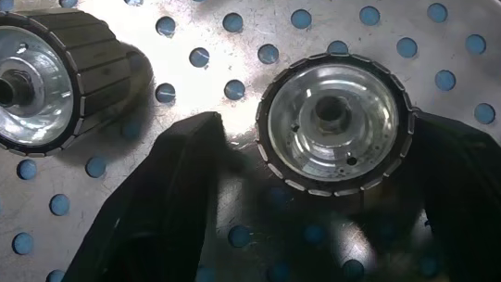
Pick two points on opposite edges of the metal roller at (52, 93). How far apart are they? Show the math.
True span ≈ 3.5 cm
Opposite edges: (52, 9), (52, 153)
Apparent span = 153 − 9 = 144 px
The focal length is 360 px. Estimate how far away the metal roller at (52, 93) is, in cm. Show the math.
Depth = focal length × true span / apparent span = 360 × 3.5 / 144 = 8.8 cm
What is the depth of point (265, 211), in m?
0.104
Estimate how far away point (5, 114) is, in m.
0.087
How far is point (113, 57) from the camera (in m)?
0.095
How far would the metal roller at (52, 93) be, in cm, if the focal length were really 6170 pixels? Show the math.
Depth = focal length × true span / apparent span = 6170 × 3.5 / 144 = 150.0 cm
